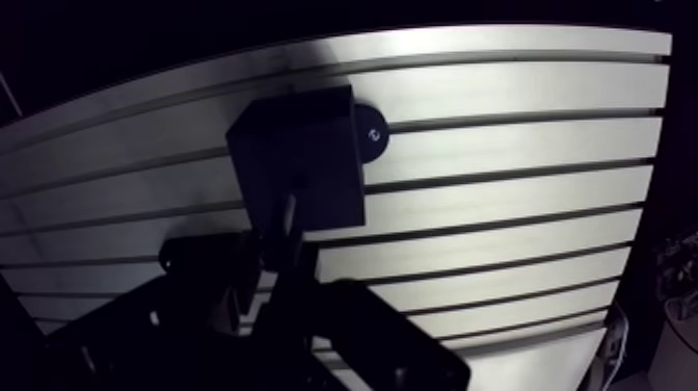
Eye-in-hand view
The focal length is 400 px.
Query: Is it pixel <668, 147> or pixel <498, 246> that's farther from the camera?
Result: pixel <668, 147>
Query: Compared with pixel <340, 121>, is pixel <33, 124> closer to the camera?
Result: no
Query: Can you tell how far pixel <110, 112> is from the camera? Roughly is fine.
Result: approx. 29 cm
